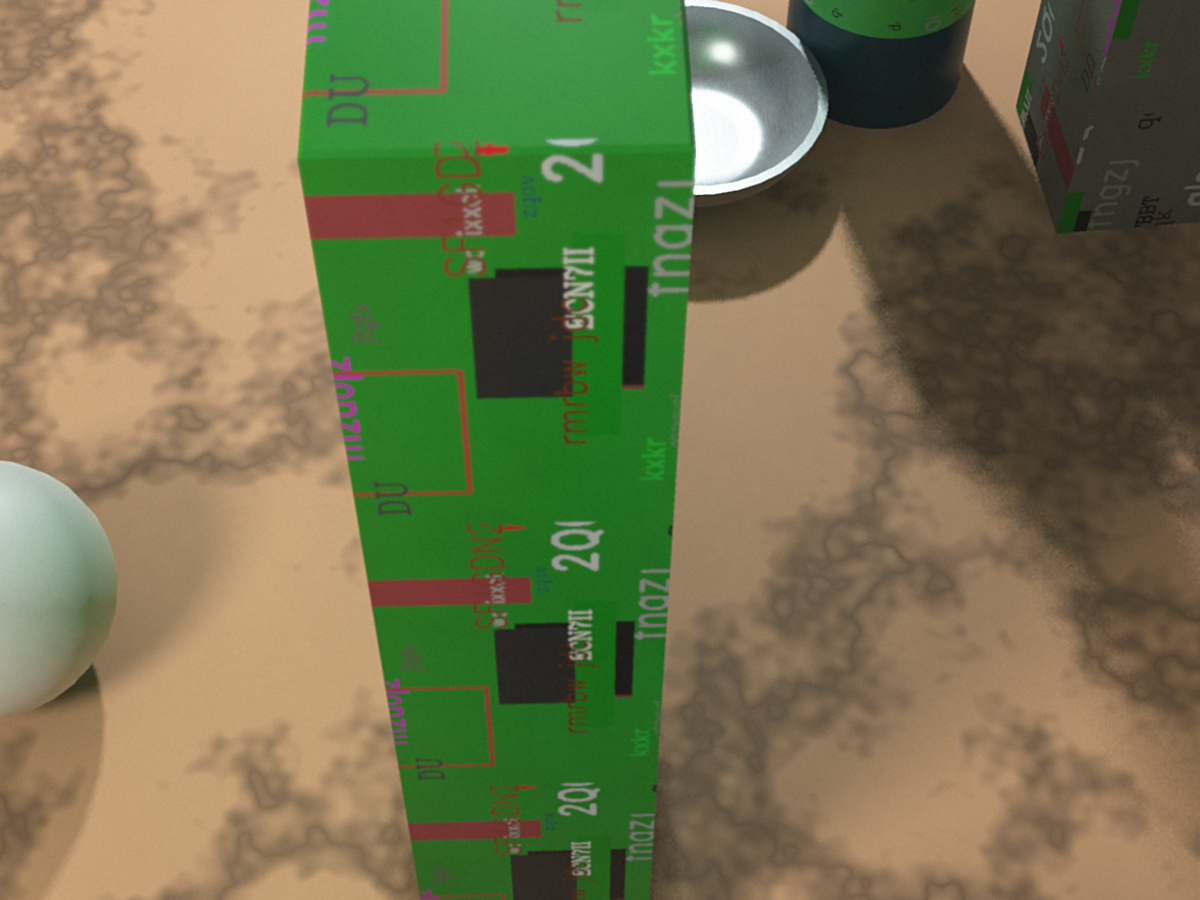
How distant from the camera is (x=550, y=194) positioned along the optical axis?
0.887ft

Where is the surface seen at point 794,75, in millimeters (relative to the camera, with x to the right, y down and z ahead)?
(63, -122, 656)

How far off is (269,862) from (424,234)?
28.1cm

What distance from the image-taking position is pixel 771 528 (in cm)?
57.5

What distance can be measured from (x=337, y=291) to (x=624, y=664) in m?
0.116

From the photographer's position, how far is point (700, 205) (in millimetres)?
626

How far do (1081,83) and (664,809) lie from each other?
9.88 inches

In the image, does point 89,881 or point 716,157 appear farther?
point 716,157

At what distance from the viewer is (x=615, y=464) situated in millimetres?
322

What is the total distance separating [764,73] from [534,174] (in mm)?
412

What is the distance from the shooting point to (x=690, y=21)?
0.668 metres

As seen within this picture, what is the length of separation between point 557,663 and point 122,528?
0.238 m

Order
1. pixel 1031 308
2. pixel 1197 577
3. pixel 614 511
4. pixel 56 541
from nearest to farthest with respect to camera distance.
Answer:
pixel 614 511 < pixel 56 541 < pixel 1197 577 < pixel 1031 308

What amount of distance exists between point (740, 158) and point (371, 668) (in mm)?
215

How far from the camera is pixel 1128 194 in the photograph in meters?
0.628

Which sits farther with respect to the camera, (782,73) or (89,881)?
(782,73)

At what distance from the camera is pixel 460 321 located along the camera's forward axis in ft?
0.957

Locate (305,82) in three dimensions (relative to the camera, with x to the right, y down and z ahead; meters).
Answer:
(-0.040, -0.049, 0.271)

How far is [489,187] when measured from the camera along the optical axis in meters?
0.269

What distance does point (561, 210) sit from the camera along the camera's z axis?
27.3 centimetres

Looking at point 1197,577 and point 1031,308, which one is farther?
point 1031,308

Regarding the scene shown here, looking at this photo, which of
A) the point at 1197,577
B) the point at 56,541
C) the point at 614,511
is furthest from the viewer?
the point at 1197,577

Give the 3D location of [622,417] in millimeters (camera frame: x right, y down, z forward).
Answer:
(3, -5, 312)
